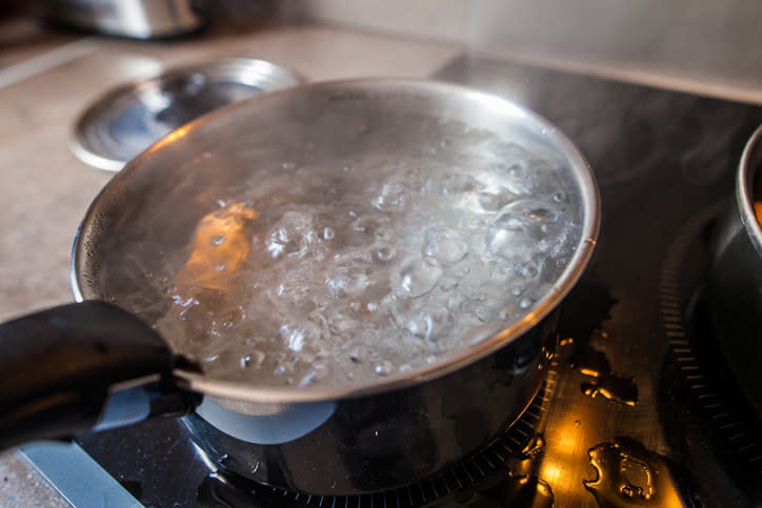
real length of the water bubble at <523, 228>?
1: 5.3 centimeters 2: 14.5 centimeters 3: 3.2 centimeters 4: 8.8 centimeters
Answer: 3
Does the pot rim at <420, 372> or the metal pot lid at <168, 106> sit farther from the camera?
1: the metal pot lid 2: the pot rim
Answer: 1
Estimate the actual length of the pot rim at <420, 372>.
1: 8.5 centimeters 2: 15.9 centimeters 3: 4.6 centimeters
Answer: 2
